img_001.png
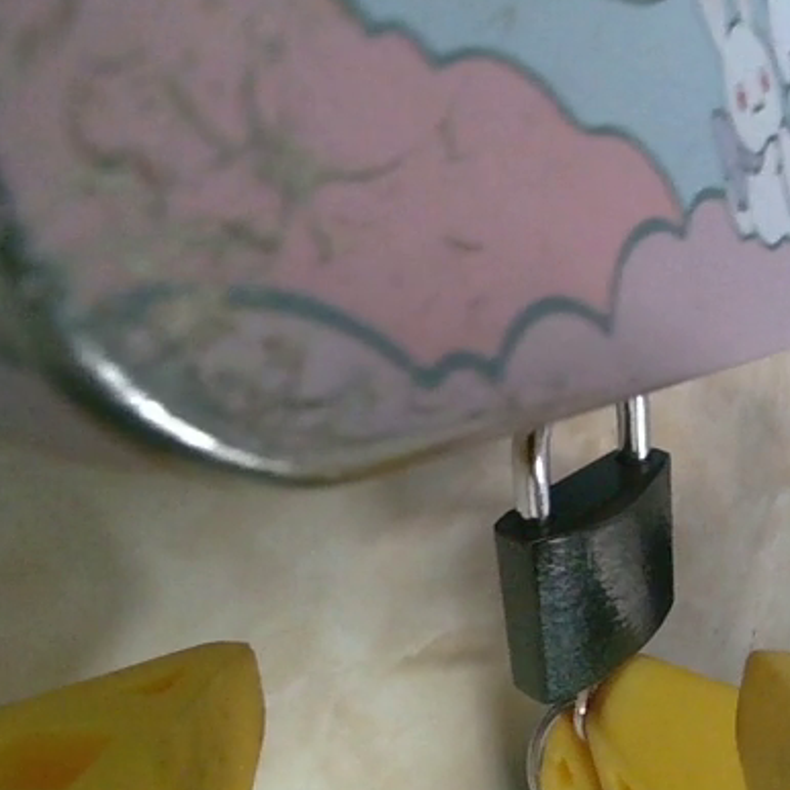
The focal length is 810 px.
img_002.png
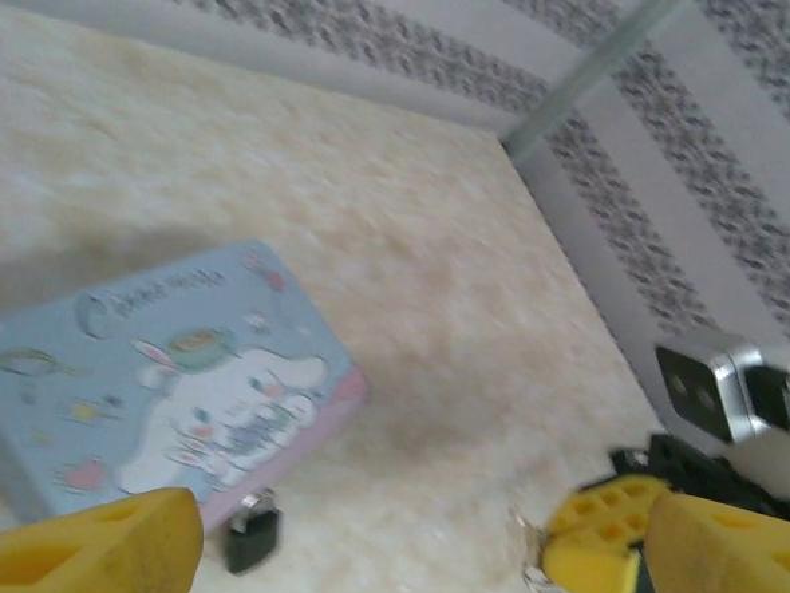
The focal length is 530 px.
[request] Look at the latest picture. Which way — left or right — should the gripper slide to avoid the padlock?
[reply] Right
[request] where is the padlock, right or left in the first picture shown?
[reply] Right
